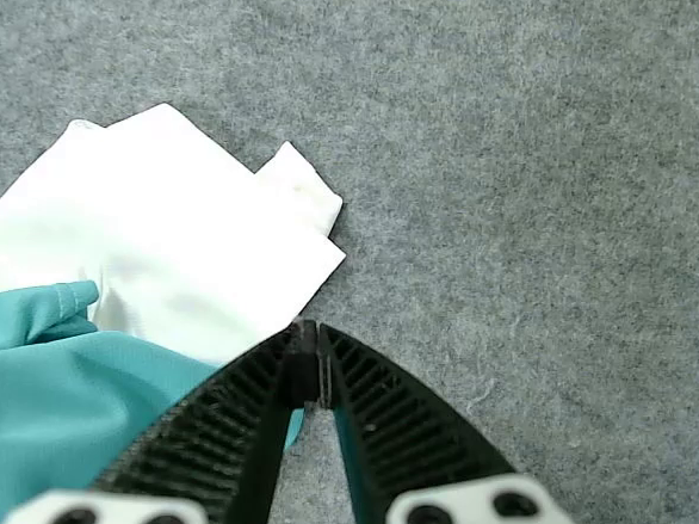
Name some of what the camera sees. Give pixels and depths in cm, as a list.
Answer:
- teal shirt (55,386): 17.3 cm
- white shirt (172,244): 23.1 cm

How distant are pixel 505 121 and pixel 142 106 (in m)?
0.164

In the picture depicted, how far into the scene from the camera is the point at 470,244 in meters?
0.247

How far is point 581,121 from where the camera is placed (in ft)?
0.806

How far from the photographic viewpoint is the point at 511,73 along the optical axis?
24.4 cm

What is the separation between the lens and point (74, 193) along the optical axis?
0.750 feet

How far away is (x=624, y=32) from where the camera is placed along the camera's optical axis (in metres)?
0.244

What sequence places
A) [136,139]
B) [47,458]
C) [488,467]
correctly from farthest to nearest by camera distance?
1. [136,139]
2. [47,458]
3. [488,467]

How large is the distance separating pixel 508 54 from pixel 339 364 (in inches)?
7.44

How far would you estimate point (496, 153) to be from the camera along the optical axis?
0.246 m

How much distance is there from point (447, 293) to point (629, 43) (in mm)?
138

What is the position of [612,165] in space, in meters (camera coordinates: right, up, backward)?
(0.118, 0.043, -0.246)

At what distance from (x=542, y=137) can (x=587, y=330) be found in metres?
0.089

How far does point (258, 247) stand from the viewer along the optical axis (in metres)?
0.234

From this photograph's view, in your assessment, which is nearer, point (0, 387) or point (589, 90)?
point (0, 387)

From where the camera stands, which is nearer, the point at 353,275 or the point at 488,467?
the point at 488,467

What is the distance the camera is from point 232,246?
0.233m

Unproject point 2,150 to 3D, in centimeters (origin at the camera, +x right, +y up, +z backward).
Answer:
(-15.8, 5.0, -24.3)
